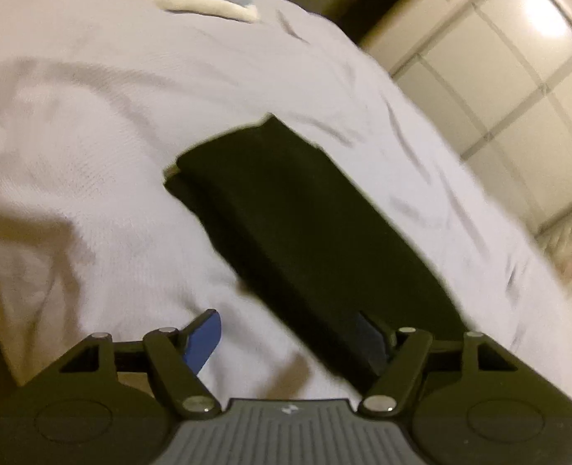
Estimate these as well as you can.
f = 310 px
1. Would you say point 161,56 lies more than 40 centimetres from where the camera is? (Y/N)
N
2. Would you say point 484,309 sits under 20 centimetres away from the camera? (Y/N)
N
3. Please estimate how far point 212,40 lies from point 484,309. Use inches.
About 25.5 inches apart.
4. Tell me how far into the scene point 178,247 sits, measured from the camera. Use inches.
Somewhere near 6.7 inches.
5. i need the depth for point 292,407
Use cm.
About 6.1 centimetres from the camera.
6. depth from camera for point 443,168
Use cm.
71.4 centimetres, roughly.
